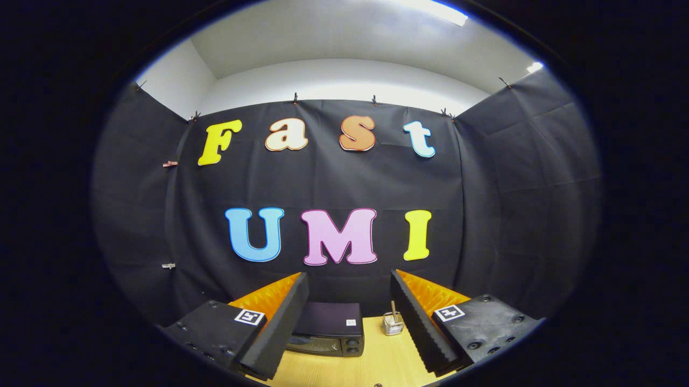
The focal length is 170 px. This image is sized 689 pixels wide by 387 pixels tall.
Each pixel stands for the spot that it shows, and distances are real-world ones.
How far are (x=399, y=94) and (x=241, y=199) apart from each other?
1.326 m

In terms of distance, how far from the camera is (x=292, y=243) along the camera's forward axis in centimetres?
74.5

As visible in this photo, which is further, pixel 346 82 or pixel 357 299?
pixel 346 82

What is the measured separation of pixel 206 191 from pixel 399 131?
1.179m

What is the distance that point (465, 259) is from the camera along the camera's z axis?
785 mm

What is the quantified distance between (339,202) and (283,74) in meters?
1.340

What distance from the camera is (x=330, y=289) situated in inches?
28.16

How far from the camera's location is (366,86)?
3.420 ft

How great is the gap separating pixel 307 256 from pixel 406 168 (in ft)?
2.324

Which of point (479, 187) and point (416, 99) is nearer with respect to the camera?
point (479, 187)

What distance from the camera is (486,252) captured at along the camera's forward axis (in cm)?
69.4

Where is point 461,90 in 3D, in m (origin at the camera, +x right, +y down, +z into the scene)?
(1.172, -1.274, 1.157)

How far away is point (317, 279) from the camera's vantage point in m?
0.720

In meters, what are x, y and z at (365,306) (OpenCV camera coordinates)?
(0.083, 0.644, 0.707)

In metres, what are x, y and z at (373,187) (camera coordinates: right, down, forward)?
(0.118, -0.049, 0.837)

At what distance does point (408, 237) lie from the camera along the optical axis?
2.639ft

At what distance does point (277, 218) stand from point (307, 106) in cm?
74.9

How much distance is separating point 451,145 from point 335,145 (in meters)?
0.767

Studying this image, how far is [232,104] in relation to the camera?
0.908 metres

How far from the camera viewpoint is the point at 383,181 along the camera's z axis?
84.9 cm

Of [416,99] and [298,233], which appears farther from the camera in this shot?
[416,99]
